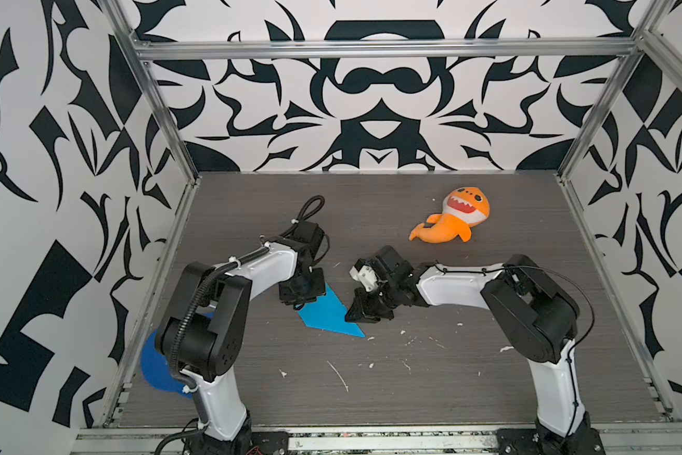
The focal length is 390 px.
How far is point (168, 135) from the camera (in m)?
1.13
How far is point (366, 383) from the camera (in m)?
0.84
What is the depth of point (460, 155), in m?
1.25
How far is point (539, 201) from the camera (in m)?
1.22
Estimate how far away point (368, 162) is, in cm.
125.8
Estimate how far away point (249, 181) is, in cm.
127.9
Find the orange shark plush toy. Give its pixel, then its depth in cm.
(463, 207), 104.8 cm
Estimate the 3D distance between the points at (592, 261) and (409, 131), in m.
0.62
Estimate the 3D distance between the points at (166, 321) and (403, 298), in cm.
41.0
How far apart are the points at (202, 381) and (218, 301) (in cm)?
11.7
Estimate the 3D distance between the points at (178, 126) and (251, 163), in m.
0.23
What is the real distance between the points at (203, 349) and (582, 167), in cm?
118.8
